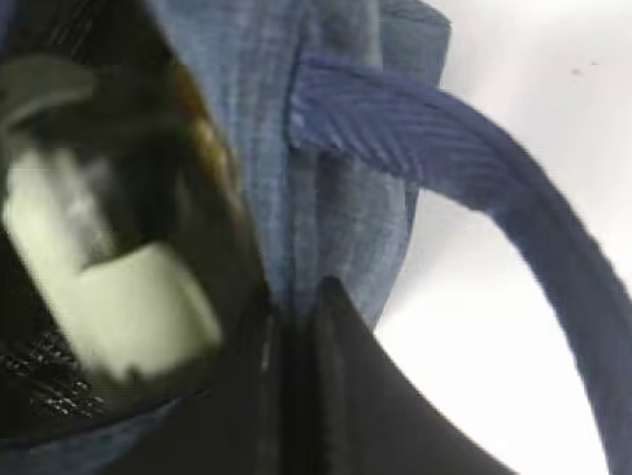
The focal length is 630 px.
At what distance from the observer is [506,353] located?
0.27 m

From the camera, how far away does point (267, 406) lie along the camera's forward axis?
0.08 meters

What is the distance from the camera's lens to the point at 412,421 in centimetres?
7.6

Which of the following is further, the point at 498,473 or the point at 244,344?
the point at 244,344

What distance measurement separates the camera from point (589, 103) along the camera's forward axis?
0.854 ft

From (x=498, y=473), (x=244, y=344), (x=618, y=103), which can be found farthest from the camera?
(x=618, y=103)

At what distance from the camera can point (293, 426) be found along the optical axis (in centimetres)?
10.3

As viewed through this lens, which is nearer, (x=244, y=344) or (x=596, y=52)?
(x=244, y=344)

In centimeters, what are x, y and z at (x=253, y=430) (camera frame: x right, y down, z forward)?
(-0.7, 2.2, 7.4)

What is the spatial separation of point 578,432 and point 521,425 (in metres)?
0.02

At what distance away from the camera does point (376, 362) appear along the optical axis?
3.52 inches

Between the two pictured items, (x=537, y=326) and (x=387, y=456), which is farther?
(x=537, y=326)

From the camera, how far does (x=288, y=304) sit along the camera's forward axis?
10.6 centimetres

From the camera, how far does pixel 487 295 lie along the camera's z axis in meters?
0.27

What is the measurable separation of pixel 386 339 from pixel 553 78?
0.13 m

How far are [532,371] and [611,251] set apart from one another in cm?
5.7

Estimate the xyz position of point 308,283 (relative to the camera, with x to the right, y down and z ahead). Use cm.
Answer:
(-0.1, 0.8, 11.2)

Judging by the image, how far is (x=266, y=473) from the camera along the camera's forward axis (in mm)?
66

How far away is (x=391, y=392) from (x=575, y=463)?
20.9 cm

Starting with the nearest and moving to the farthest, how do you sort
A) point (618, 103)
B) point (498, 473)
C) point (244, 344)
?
point (498, 473) < point (244, 344) < point (618, 103)

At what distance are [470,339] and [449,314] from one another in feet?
0.04

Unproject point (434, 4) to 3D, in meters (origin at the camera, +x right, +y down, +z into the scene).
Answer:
(0.052, -0.103, 0.277)

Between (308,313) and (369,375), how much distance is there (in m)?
0.02
